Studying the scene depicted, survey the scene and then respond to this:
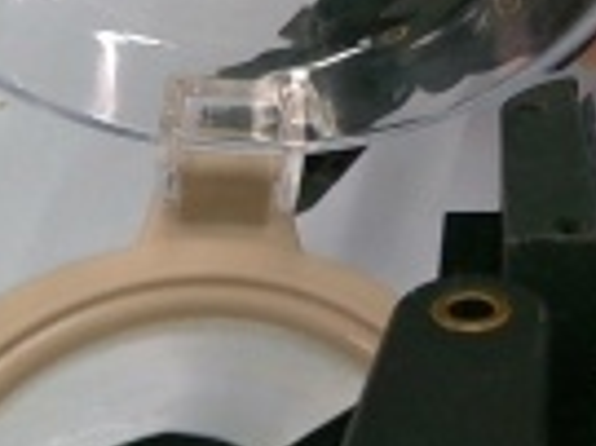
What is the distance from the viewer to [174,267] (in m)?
0.126

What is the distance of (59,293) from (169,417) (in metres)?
0.022

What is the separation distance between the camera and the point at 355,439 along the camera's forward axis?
0.061 meters

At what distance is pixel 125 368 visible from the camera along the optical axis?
0.128m

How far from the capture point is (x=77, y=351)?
0.124 metres

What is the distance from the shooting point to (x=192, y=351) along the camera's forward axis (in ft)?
0.424

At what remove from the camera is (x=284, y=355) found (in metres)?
0.131

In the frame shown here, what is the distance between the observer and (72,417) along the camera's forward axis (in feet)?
0.414

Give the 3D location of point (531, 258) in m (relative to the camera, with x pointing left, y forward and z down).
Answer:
(-0.019, 0.077, 0.003)

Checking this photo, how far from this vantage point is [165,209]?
131 mm

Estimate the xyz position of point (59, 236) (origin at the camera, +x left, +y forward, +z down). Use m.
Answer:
(0.051, 0.228, 0.002)

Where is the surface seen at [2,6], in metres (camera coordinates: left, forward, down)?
(0.030, 0.106, -0.023)

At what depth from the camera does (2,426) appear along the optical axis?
121 millimetres
